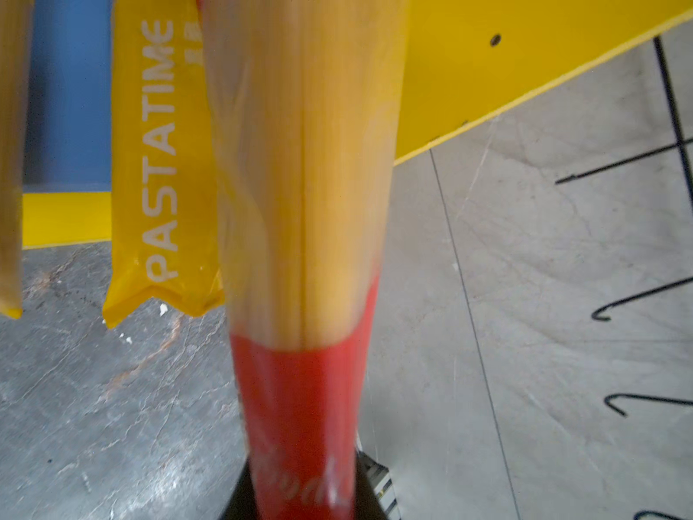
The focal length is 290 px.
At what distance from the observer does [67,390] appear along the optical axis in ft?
0.679

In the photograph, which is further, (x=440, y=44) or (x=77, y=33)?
(x=440, y=44)

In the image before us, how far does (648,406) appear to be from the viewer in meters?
0.255

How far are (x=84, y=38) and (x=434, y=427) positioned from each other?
471 millimetres

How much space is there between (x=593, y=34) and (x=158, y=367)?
1.226 ft

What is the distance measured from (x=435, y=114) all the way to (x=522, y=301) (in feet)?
0.599

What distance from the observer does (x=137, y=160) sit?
0.127 meters

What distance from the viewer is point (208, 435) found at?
11.09 inches

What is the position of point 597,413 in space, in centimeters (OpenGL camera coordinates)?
(20.5, -11.9, -27.7)

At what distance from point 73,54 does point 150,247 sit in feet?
0.361

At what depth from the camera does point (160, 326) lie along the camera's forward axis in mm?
263

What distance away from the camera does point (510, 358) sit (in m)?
0.314

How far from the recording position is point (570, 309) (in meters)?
0.275

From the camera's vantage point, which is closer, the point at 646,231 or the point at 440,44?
the point at 440,44

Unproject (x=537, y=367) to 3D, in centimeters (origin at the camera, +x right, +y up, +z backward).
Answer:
(17.3, -9.4, -30.0)

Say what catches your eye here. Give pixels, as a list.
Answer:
- red-ended pack (300, 203)

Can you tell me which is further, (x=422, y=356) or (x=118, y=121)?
(x=422, y=356)

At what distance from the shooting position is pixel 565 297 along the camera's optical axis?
276 mm
